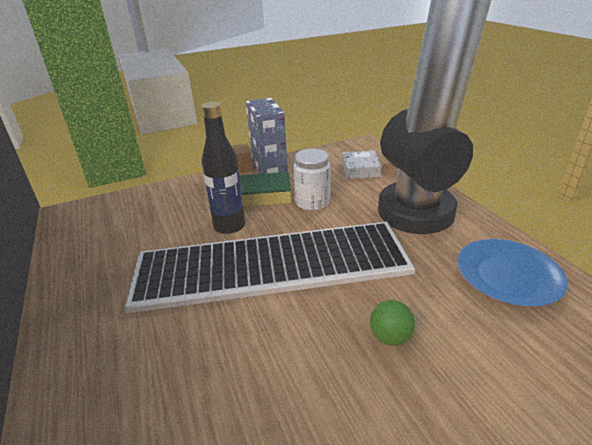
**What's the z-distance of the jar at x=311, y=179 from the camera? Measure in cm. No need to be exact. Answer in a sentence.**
That's 76cm.

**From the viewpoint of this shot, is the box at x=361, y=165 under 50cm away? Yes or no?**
no

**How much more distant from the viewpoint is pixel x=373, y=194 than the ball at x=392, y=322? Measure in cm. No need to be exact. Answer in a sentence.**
Pixel x=373, y=194 is farther by 34cm.

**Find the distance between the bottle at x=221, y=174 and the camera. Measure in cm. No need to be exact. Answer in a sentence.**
It's 69cm away.

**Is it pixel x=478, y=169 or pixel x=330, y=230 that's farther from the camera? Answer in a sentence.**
Pixel x=478, y=169 is the farther one.

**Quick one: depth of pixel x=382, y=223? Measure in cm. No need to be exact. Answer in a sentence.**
Pixel x=382, y=223 sits about 74cm away.

